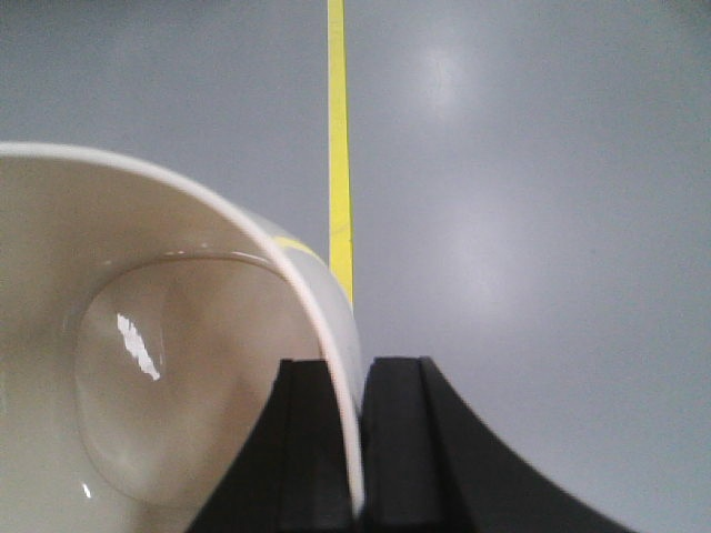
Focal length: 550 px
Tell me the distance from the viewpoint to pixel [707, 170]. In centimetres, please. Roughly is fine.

~143 centimetres

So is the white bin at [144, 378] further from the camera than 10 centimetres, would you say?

yep

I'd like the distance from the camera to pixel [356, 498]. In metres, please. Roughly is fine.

~0.08 metres

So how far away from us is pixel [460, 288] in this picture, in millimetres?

~1261 millimetres

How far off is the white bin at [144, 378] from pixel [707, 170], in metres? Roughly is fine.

~1.61 metres

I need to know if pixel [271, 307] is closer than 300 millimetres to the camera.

yep

